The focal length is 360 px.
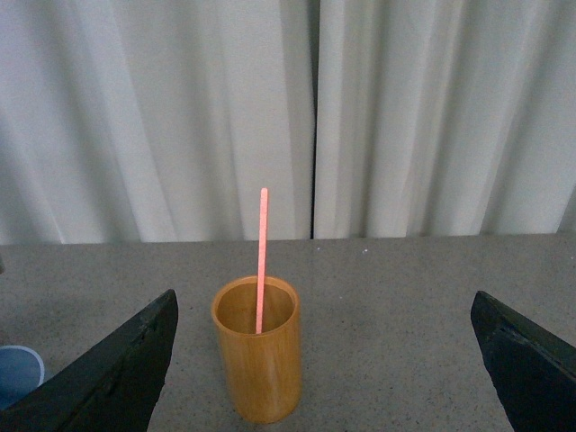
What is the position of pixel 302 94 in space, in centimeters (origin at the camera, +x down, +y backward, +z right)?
(-19.1, -54.4, 2.1)

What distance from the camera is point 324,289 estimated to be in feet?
1.772

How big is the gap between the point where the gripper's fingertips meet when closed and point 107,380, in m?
0.054

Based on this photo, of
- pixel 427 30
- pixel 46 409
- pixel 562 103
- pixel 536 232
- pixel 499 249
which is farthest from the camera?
pixel 536 232

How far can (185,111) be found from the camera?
549mm

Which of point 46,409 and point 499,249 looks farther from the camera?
point 499,249

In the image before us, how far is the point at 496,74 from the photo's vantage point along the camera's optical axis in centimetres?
53.0

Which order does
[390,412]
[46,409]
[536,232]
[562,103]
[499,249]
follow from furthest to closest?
[536,232] > [499,249] > [562,103] > [390,412] > [46,409]

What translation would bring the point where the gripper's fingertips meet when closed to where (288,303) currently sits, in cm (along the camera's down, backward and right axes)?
(5.9, -25.0, -0.8)

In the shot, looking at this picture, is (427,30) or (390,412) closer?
(390,412)

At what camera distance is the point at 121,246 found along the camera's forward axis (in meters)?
0.651

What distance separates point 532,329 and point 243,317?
1.044ft

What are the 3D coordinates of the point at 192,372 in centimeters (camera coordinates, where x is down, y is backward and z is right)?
(17.8, -41.8, -11.3)

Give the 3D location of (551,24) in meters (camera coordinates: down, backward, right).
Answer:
(-0.280, -0.508, 0.375)

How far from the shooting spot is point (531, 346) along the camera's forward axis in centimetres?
7.8

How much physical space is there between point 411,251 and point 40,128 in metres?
0.634

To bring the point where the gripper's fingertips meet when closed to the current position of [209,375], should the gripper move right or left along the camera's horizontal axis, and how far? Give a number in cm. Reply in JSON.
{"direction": "left", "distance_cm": 10.0}

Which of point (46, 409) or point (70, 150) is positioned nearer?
point (46, 409)

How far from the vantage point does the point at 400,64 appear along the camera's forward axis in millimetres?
526

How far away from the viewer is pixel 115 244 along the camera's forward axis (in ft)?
2.155

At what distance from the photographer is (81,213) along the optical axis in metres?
0.641

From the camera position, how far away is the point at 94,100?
1.834ft

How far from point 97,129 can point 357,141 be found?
43.3 centimetres

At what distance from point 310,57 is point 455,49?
225mm

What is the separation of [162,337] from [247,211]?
21.83 inches

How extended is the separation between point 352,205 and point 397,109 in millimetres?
189

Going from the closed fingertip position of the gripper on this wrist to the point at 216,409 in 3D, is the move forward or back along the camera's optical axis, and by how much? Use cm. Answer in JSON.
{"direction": "forward", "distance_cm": 27.7}
